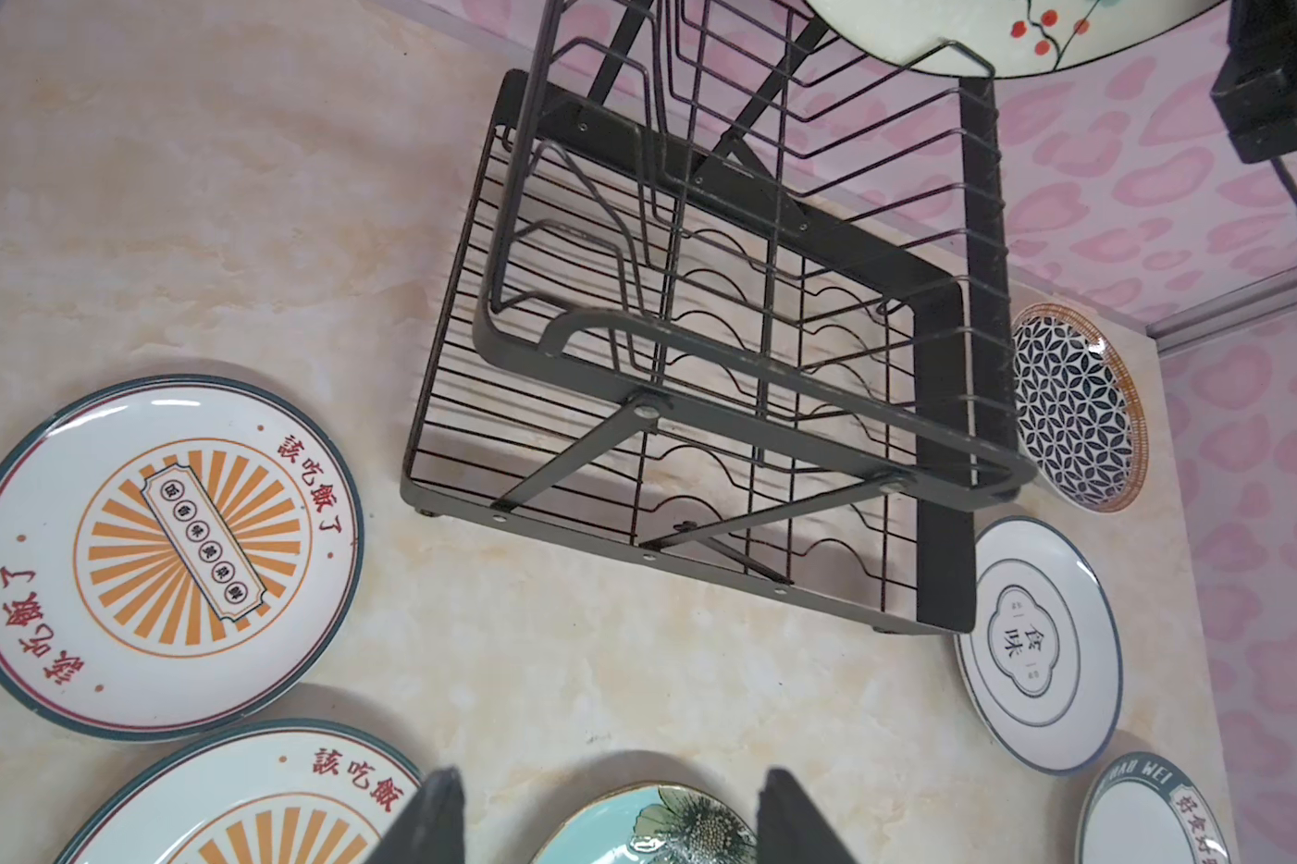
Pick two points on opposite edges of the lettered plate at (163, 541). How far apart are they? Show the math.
Physical span: about 17.8 cm
Opposite edges: (141, 380), (180, 735)
Span in the image = sqrt((180 - 141)^2 + (735 - 380)^2) = 357 px
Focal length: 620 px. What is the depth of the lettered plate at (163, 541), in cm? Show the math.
Distance from the camera = focal length * physical span / span in the image = 620 * 17.8 / 357 = 30.9 cm
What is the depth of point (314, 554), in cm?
36.0
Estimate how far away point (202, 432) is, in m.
0.354
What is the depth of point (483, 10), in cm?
50.6
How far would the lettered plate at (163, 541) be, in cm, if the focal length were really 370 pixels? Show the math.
Distance from the camera = focal length * physical span / span in the image = 370 * 17.8 / 357 = 18.4 cm
